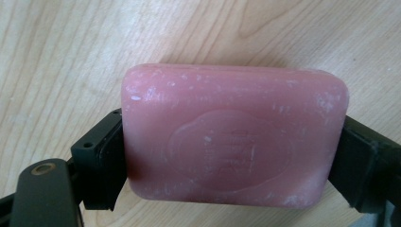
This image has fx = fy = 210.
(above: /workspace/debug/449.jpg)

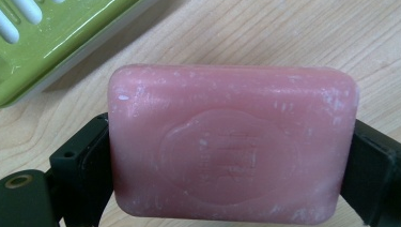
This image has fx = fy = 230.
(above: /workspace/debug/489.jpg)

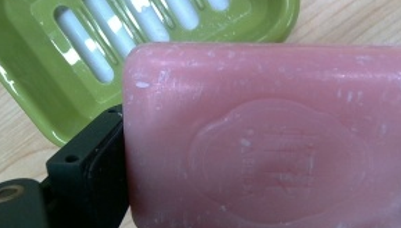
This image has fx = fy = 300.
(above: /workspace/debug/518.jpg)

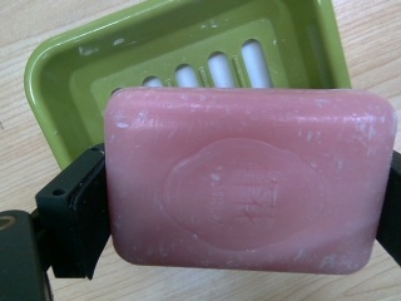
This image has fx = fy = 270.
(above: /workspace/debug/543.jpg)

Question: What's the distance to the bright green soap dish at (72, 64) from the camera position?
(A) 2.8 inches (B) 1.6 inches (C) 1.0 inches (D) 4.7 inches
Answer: (D) 4.7 inches

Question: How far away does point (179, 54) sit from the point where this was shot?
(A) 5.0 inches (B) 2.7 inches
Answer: (A) 5.0 inches

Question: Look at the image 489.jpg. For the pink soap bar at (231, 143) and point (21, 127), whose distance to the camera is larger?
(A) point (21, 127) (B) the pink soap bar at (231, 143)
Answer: (A) point (21, 127)

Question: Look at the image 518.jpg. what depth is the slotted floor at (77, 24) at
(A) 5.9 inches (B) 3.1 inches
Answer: (A) 5.9 inches

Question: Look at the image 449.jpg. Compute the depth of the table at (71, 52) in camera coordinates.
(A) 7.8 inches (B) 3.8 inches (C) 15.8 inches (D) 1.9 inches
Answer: (B) 3.8 inches

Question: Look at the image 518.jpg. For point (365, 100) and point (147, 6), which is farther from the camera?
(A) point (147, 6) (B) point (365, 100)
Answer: (A) point (147, 6)

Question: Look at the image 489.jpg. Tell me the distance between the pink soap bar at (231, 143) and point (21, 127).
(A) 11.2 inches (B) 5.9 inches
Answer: (B) 5.9 inches

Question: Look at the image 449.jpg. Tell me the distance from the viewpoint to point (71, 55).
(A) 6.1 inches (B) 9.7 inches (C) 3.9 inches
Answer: (C) 3.9 inches

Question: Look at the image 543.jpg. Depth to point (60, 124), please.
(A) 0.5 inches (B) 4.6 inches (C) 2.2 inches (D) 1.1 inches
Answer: (B) 4.6 inches

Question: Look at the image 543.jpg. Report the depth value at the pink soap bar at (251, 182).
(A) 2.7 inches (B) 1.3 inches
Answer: (A) 2.7 inches

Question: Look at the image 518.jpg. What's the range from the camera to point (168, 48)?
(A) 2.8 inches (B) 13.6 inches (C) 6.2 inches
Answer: (A) 2.8 inches

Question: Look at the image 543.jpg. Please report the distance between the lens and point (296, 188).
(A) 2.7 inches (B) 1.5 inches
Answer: (A) 2.7 inches

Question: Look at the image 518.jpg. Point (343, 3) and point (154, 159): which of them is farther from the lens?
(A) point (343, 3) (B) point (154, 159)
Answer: (A) point (343, 3)

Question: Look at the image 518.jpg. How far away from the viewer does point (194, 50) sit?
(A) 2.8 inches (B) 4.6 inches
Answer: (A) 2.8 inches

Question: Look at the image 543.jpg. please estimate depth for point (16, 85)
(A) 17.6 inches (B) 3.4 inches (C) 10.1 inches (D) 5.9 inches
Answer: (D) 5.9 inches

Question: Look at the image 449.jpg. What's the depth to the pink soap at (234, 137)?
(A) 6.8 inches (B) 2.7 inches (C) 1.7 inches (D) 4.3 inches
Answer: (B) 2.7 inches

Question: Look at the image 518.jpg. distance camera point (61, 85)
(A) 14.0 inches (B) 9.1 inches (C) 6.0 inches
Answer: (C) 6.0 inches

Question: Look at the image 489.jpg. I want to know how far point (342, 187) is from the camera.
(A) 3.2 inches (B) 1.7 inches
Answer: (A) 3.2 inches

